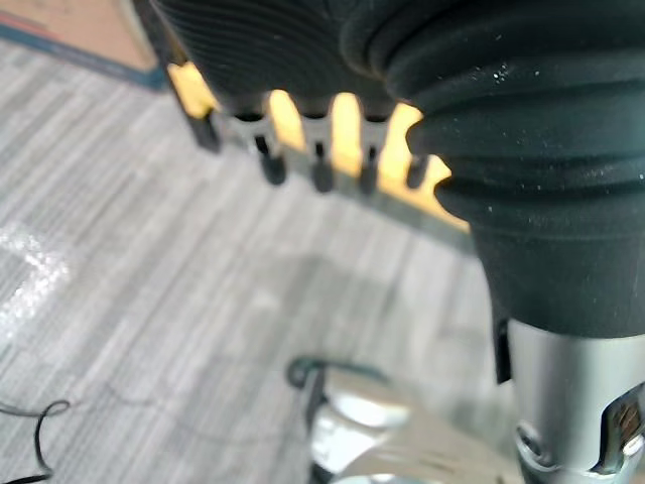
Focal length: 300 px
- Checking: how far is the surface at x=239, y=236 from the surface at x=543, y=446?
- 21.5 inches
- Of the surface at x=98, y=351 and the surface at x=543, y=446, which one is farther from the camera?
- The surface at x=98, y=351
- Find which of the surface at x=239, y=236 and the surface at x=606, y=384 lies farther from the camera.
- The surface at x=239, y=236
